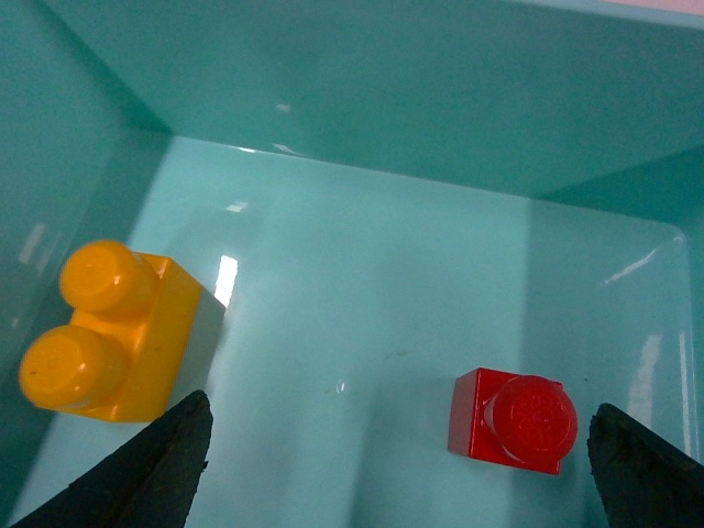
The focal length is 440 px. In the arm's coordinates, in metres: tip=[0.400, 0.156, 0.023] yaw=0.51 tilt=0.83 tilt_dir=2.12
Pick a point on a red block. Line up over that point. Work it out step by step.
Red block: at (514, 421)
Going straight down, the gripper lands at: (388, 392)
Gap right in the picture ≈ 0.037 m
Gap up in the picture ≈ -0.010 m
Picture right, in the arm's axes = (cos(yaw), sin(yaw)) = (cos(0.51), sin(0.51)) = (0.873, 0.488)
Picture up, in the arm's axes = (-sin(yaw), cos(yaw)) = (-0.488, 0.873)
Move = gap right * picture right + gap up * picture up = 0.037 * (0.873, 0.488) + (-0.010) * (-0.488, 0.873) = (0.037, 0.009) m
Target = tip + move = (0.400, 0.156) + (0.037, 0.009) = (0.437, 0.165) m
Distance to move = sqrt(0.037^2 + 0.009^2) = 0.038 m
Lined up to begin with (within 0.02 m)? 0.038 >= 0.02, so no
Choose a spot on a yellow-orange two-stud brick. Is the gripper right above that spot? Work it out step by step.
Yellow-orange two-stud brick: at (110, 331)
Going straight down, the gripper lands at: (388, 392)
Gap right in the picture ≈ -0.097 m
Gap up in the picture ≈ 0.017 m
Picture right, in the arm's axes = (cos(yaw), sin(yaw)) = (cos(0.51), sin(0.51)) = (0.873, 0.488)
Picture up, in the arm's axes = (-sin(yaw), cos(yaw)) = (-0.488, 0.873)
Move = gap right * picture right + gap up * picture up = -0.097 * (0.873, 0.488) + 0.017 * (-0.488, 0.873) = (-0.093, -0.032) m
Target = tip + move = (0.400, 0.156) + (-0.093, -0.032) = (0.307, 0.124) m
Distance to move = sqrt((-0.093)^2 + (-0.032)^2) = 0.098 m
Lined up (within 0.02 m)? 0.098 >= 0.02, so no
